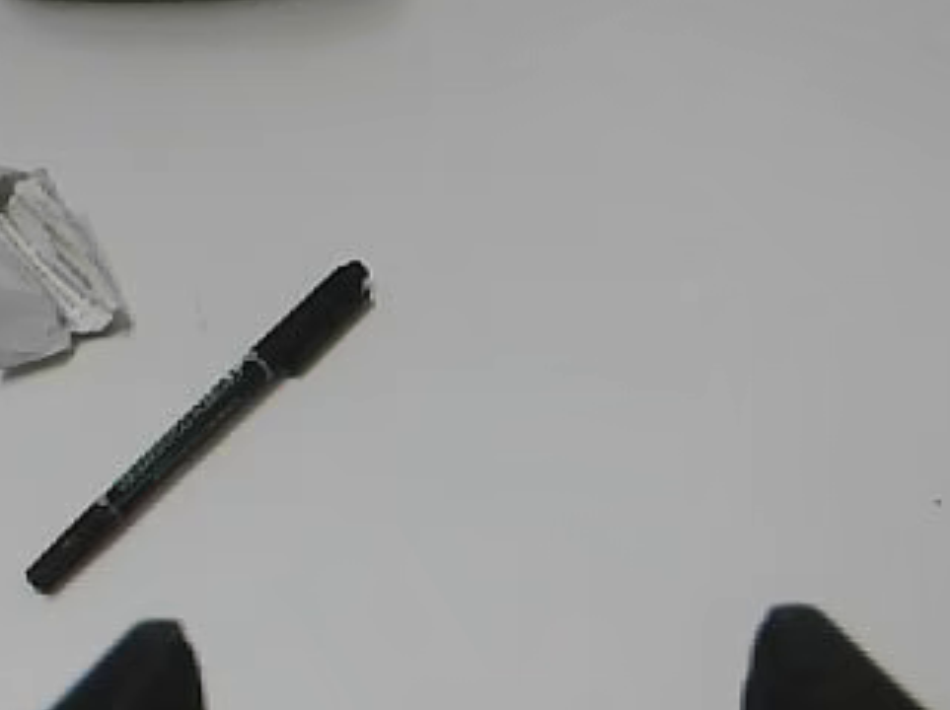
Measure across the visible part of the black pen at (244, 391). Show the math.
Physical span ≈ 13.4 cm
Endpoints: (40, 590), (365, 274)
Apparent span = sqrt((365 - 40)^2 + (590 - 274)^2) = 453 px
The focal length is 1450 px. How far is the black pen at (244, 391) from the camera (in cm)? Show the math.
Distance from the camera = focal length * physical span / apparent span = 1450 * 13.4 / 453 = 42.9 cm
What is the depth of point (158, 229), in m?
0.465
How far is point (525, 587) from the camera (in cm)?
38.7
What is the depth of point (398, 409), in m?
0.423
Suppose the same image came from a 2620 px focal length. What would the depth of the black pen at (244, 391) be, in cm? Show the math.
Distance from the camera = focal length * physical span / apparent span = 2620 * 13.4 / 453 = 77.5 cm
